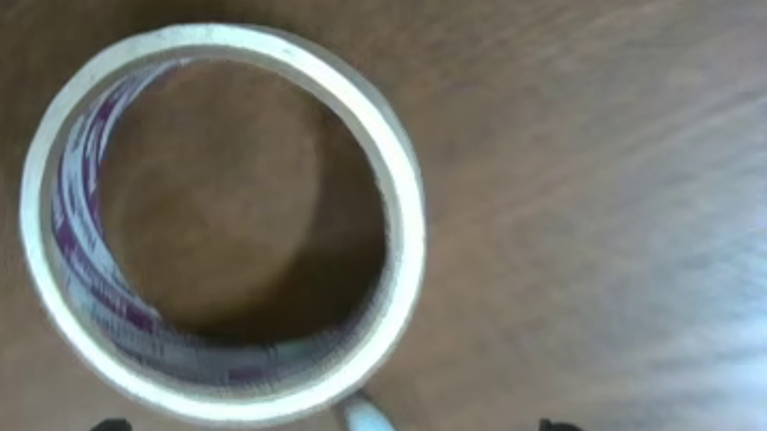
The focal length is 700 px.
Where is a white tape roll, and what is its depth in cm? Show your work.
Location: (221, 385)
Edges: (20, 224), (424, 224)
Span in pixels = 424 - 20 = 404 px
Physical span ≈ 9.1 cm
Depth = focal length · physical span / span in pixels = 700 · 9.1 / 404 = 15.8 cm
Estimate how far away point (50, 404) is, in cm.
19.7
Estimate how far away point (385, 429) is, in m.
0.179
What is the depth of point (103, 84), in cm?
15.1
